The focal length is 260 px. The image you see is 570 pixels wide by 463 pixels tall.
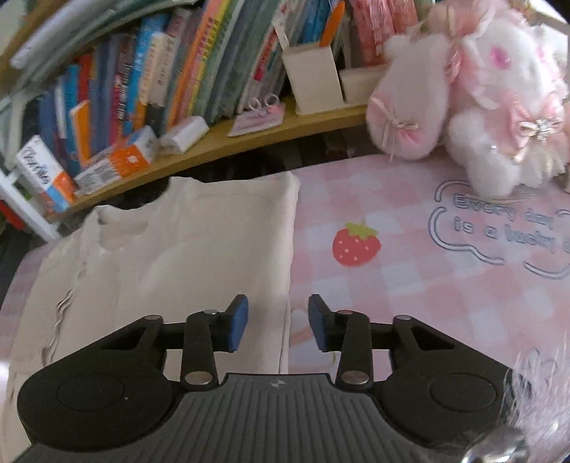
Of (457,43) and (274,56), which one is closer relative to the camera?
(457,43)

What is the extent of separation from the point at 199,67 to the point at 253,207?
7.62 inches

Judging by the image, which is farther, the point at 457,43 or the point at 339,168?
the point at 339,168

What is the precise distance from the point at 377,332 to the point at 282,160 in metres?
0.359

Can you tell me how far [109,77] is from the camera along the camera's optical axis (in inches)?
10.20

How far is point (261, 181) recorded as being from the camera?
278 mm

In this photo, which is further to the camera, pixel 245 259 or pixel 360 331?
pixel 245 259

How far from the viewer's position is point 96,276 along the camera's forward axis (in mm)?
279

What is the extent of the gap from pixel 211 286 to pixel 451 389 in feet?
0.643

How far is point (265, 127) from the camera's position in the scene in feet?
0.906

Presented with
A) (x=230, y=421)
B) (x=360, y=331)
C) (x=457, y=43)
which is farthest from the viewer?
(x=457, y=43)

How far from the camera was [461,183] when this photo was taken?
0.198 metres

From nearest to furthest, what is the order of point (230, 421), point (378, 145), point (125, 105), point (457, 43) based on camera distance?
point (230, 421) → point (457, 43) → point (378, 145) → point (125, 105)

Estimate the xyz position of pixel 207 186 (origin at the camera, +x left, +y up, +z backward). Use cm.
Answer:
(7.7, 5.8, -29.1)

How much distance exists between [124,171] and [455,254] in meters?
0.395

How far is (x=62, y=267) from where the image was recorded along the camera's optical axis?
328mm

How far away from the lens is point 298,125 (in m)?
0.262

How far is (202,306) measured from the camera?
8.03 inches

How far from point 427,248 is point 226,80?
286 millimetres

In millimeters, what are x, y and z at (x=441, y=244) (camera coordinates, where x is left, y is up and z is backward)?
(-125, -5, -173)

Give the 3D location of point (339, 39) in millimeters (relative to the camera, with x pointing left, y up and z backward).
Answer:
(-69, 212, -222)

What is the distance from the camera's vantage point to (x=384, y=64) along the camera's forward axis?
23.1 cm

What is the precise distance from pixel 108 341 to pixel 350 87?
289 mm
